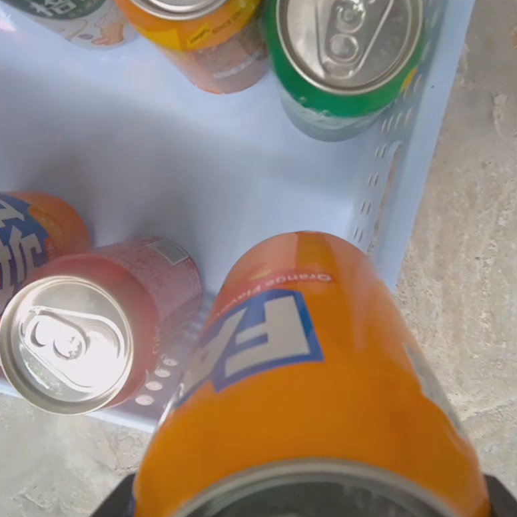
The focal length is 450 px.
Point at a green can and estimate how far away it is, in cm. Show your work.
Pixel: (346, 4)
Edge pixels: (269, 52), (421, 15)
Apparent size = sqrt((421 - 269)^2 + (52 - 15)^2) = 156 px
Physical size ≈ 6.0 cm
Distance = focal length * physical size / apparent size = 450 * 6.0 / 156 = 17.3 cm
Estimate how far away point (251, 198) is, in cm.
28.9
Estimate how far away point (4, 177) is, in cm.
28.6
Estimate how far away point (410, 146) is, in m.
0.209
